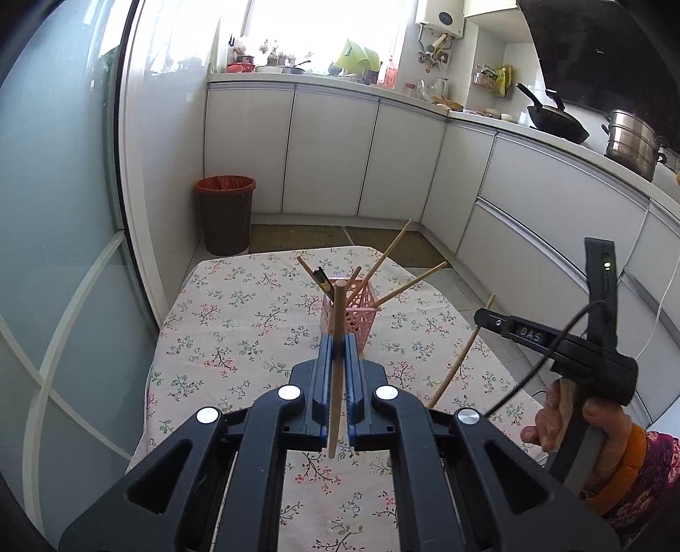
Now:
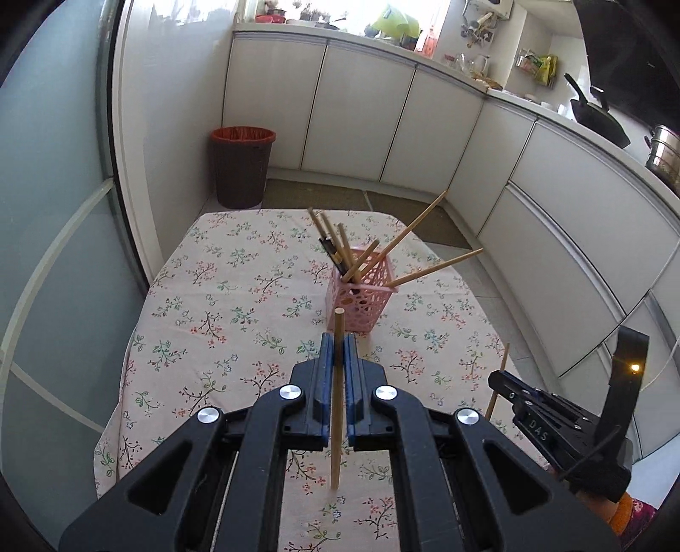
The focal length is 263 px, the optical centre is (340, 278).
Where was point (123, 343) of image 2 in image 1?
[142, 380]
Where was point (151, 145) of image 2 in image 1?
[145, 199]
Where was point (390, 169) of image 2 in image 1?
[366, 202]
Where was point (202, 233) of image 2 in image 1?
[202, 279]
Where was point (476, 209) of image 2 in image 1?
[451, 229]
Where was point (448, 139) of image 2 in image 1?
[416, 167]
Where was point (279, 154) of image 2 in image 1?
[260, 200]
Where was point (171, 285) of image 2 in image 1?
[180, 327]
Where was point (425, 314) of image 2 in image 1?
[411, 329]
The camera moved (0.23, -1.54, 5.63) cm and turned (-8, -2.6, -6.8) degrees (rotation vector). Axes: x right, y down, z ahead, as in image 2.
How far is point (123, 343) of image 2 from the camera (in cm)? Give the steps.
In image 1: (142, 380)
Lens distortion: too large to triangulate
Depth by eye ≈ 28.2 cm
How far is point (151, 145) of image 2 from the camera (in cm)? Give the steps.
In image 1: (145, 199)
Lens distortion: too large to triangulate
Depth by eye ≈ 44.2 cm
